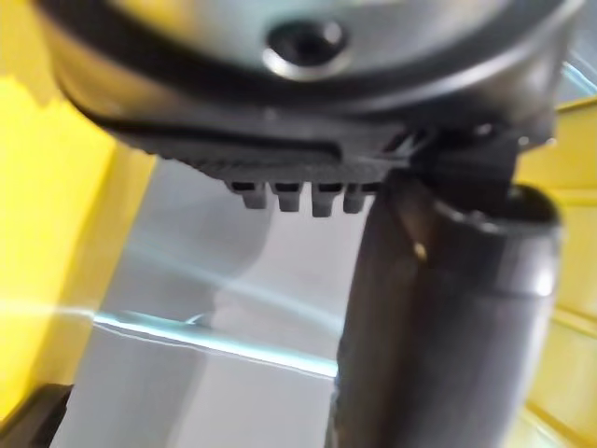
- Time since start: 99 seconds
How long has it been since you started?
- 99 seconds
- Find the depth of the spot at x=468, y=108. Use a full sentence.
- The camera is separated from the spot at x=468, y=108 by 49 millimeters.
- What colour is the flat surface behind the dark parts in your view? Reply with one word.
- Grey
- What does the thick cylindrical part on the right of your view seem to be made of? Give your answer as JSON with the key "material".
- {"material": "plastic or metal"}
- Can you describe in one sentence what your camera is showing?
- A blurry close-up of black, rounded equipment with a thick cylindrical part and a row of small prongs, in front of a grey surface with yellow areas on both sides.
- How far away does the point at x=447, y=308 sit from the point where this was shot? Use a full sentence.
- The estimated depth of the point at x=447, y=308 from the camera is 49 millimeters.
